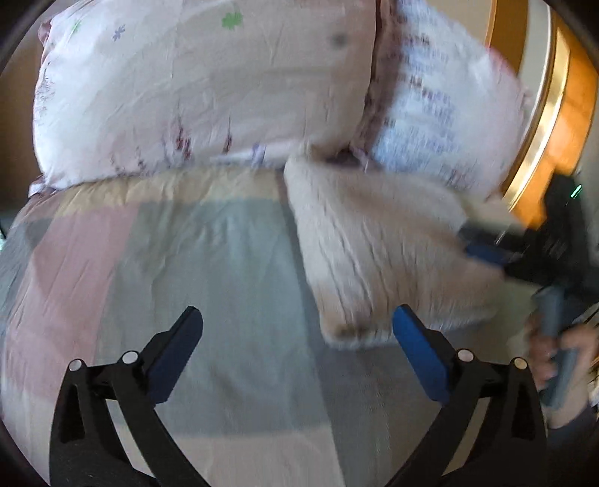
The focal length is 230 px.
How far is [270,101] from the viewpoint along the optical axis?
0.811 feet

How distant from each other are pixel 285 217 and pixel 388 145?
0.219 metres

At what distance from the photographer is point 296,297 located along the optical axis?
0.182 m

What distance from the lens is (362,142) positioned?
323mm

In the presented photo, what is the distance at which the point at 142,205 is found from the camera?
8.74 inches

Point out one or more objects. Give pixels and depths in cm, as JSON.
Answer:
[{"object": "patchwork bedspread", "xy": [210, 270], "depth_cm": 18.6}, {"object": "pillows", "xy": [210, 86], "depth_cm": 21.1}]

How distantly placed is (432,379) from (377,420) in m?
0.088

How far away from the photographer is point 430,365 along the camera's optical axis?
6.9cm

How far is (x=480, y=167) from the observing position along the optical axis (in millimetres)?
328

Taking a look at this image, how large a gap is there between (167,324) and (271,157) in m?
0.239

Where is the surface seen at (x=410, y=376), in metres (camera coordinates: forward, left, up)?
(0.144, -0.088, -0.100)

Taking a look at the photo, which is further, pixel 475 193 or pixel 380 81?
pixel 475 193

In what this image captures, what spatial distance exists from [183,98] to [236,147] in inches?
4.01

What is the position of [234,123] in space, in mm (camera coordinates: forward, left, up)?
(262, 82, 164)

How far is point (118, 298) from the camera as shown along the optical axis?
0.483 feet

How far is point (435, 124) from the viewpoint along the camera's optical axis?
0.285 metres

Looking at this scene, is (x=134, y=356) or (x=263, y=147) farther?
(x=263, y=147)

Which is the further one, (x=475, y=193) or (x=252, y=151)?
(x=475, y=193)
